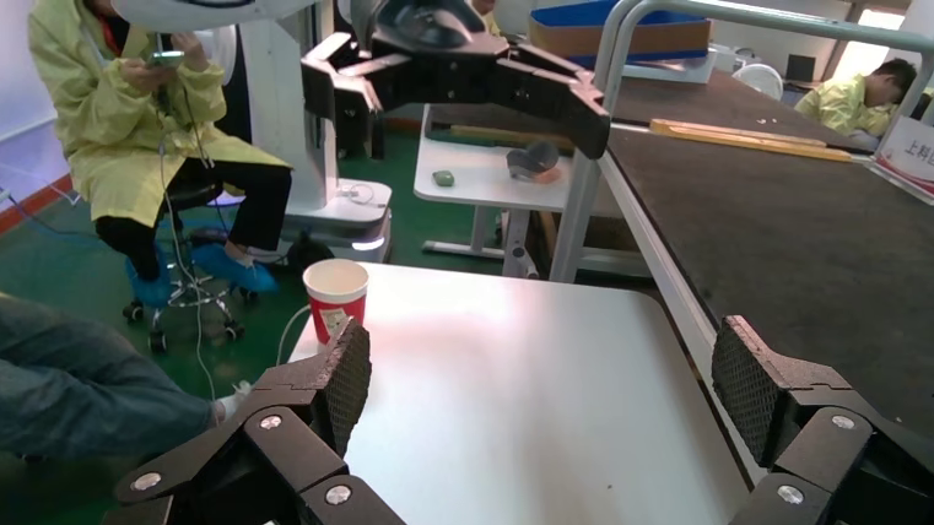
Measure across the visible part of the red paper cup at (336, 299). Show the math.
Actual size ≈ 7.3 cm
Edges: (311, 306), (366, 293)
Size in the image = √((366 − 311)² + (306 − 293)²) = 57 px
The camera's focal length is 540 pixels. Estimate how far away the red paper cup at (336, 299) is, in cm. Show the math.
Depth = focal length × actual size ÷ size in the image = 540 × 7.3 ÷ 57 = 69.2 cm
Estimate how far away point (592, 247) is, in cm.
124.0
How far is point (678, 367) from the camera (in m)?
0.786
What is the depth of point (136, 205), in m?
1.398
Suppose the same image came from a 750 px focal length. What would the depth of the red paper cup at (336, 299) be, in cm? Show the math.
Depth = focal length × actual size ÷ size in the image = 750 × 7.3 ÷ 57 = 96.1 cm
